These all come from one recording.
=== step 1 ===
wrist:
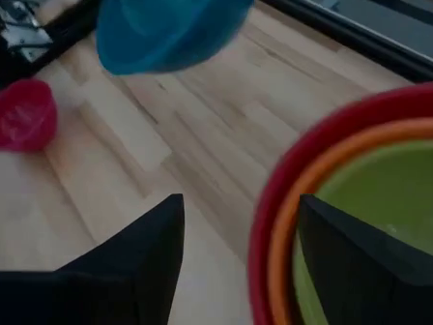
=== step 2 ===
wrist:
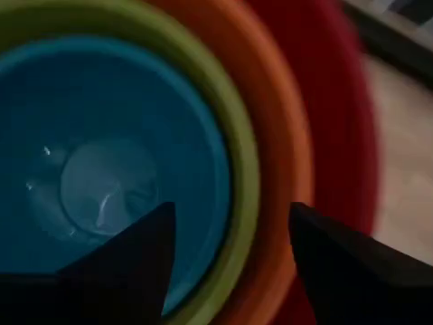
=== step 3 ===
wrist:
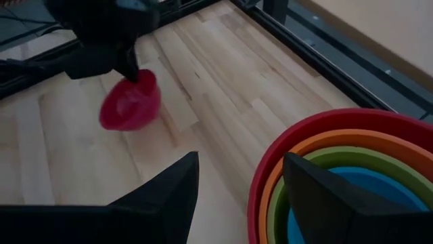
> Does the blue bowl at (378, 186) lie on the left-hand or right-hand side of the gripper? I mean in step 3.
Right
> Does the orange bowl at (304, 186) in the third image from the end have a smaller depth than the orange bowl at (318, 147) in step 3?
Yes
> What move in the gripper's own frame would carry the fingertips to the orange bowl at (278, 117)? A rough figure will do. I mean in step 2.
2 cm right, then 3 cm up, then 4 cm forward
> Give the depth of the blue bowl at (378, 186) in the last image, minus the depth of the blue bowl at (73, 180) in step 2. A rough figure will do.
6 cm
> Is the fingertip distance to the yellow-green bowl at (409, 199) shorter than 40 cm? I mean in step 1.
Yes
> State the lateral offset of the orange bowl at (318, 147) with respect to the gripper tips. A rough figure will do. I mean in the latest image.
11 cm right
